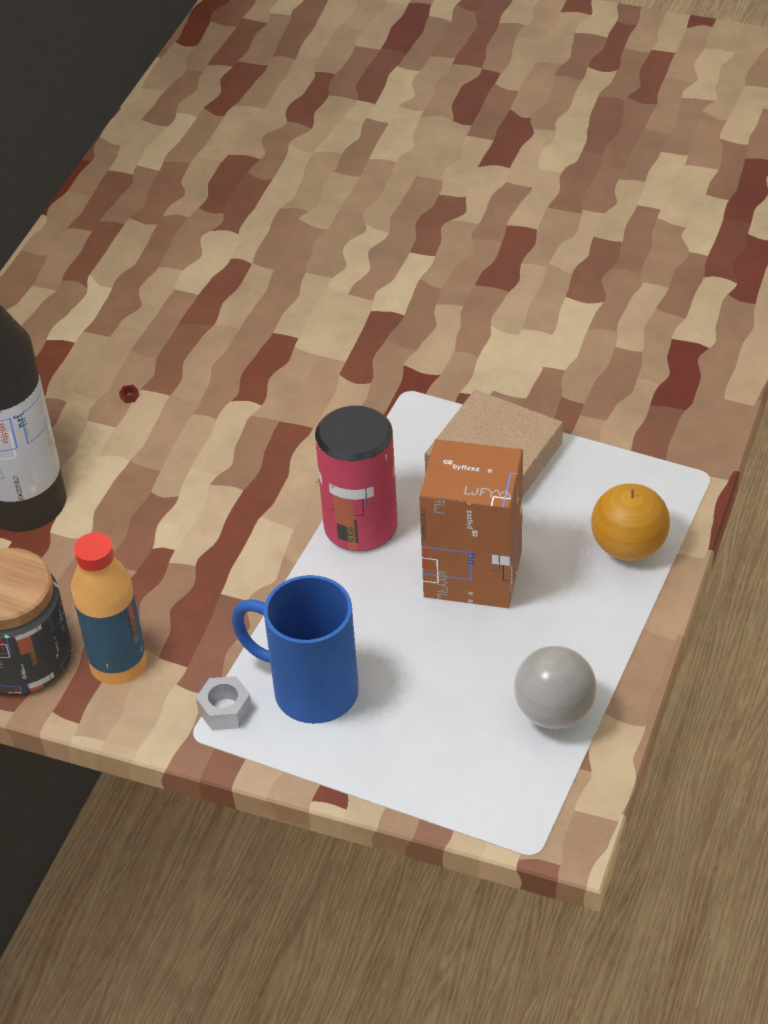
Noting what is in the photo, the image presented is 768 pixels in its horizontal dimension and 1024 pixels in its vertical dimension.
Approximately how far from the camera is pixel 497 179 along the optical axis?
7.008 ft

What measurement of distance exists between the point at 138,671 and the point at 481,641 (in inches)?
11.38

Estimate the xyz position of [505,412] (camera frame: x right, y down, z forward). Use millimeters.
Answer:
(111, -91, 1856)

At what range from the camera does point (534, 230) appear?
2077mm

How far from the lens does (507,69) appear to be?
2269mm

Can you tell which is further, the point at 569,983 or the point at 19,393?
the point at 569,983

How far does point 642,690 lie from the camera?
1.671m

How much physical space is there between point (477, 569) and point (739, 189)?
627 millimetres

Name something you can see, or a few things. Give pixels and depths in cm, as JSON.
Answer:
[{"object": "mug", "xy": [306, 666], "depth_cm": 160.5}, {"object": "nut", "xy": [221, 692], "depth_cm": 167.5}]

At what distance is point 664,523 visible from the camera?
5.688 ft

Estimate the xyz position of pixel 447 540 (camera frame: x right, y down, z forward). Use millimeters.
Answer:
(53, 24, 1686)

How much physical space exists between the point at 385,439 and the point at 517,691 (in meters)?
0.246

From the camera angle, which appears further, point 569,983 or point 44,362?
point 569,983

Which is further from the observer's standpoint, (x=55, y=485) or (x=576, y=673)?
(x=55, y=485)

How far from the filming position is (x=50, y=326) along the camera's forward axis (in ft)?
6.588

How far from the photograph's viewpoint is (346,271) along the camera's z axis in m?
2.046

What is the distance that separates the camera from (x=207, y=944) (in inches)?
97.23

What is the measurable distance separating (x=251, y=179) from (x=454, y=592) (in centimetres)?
62.8
